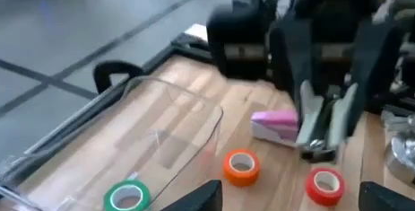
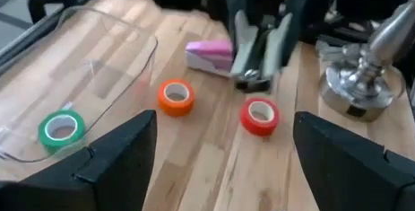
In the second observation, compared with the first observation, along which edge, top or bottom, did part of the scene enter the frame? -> bottom
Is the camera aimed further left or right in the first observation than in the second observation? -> left
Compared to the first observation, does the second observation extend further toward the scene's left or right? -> right
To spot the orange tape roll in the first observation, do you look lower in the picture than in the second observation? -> yes
